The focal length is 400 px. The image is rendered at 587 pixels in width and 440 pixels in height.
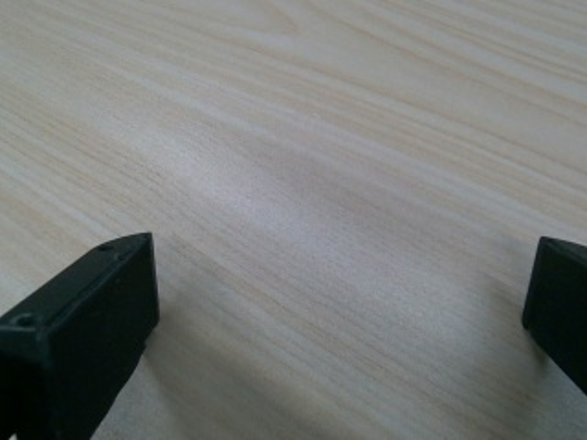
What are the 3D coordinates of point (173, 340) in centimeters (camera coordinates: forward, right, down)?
(10.0, -3.0, 3.0)

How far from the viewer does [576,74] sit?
0.138 metres

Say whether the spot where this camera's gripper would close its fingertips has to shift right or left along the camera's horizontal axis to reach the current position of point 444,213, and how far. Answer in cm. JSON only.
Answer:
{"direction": "right", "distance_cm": 3.3}

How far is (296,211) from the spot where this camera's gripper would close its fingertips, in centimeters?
1.4

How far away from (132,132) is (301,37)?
7.0cm

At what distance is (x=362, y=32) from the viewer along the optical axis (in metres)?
0.149

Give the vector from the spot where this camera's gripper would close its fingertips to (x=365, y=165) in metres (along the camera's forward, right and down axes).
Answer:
(0.010, 0.011, -0.023)

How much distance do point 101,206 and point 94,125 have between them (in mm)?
31

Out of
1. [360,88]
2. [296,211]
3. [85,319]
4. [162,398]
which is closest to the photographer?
[85,319]

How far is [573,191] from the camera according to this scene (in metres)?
0.116

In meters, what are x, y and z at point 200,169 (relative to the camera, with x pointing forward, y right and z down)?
(0.122, -0.028, -0.015)

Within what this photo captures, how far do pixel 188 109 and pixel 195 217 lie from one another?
0.041m

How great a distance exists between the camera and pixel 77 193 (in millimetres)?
119

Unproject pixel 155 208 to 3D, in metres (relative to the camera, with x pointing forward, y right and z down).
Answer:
(0.117, -0.040, -0.003)

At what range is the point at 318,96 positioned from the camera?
13.5 cm

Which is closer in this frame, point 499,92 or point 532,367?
point 532,367

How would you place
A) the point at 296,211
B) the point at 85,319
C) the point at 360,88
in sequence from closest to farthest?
the point at 85,319 → the point at 296,211 → the point at 360,88

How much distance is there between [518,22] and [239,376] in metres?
0.160

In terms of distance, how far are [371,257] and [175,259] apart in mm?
54

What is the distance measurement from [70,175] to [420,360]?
0.372 ft

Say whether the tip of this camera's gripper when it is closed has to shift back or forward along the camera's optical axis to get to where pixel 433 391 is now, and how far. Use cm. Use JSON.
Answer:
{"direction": "back", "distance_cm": 1.9}

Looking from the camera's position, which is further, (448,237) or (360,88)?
(360,88)

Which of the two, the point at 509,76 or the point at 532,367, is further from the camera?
the point at 509,76

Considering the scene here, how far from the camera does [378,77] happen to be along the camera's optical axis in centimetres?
13.8

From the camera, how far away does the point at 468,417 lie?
3.57 inches

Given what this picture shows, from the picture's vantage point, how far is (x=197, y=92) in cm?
13.7

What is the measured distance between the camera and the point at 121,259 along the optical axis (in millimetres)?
71
